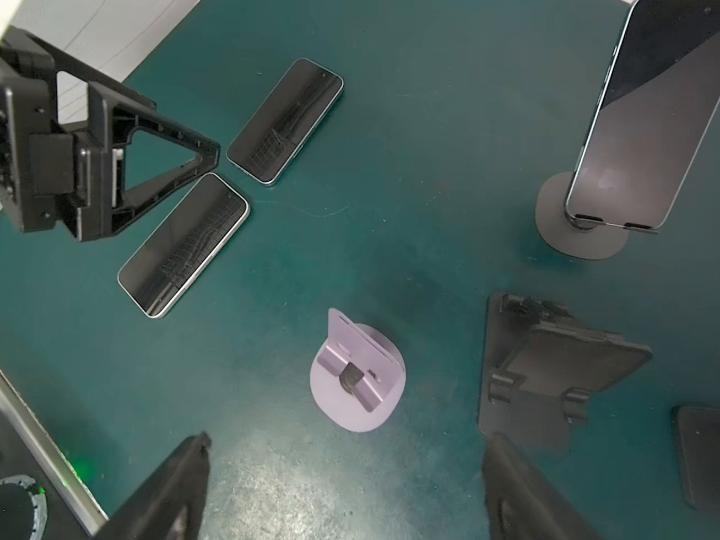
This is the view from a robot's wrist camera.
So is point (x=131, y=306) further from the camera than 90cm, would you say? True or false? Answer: False
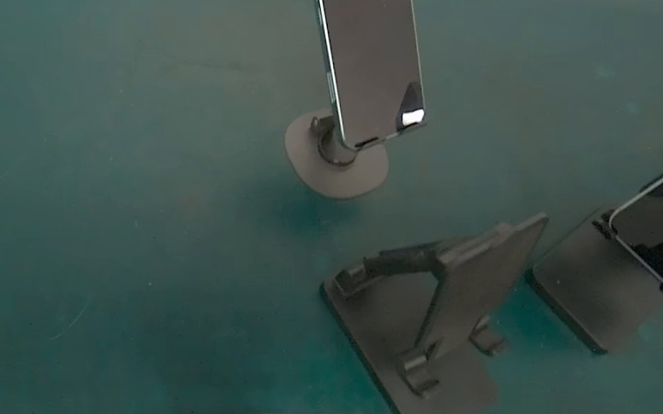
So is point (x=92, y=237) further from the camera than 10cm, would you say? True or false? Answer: True
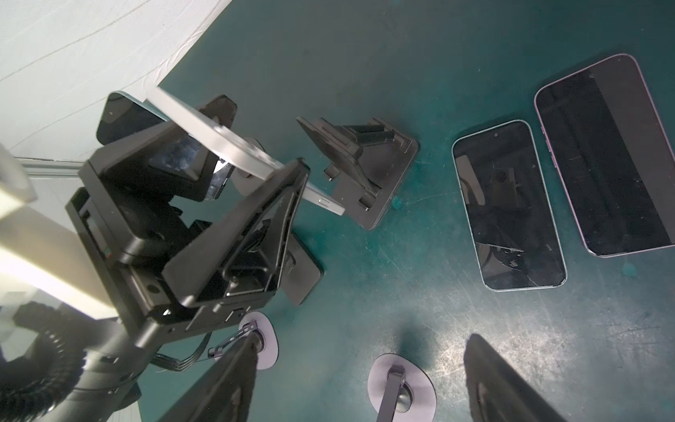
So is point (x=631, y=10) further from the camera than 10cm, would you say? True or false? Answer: True
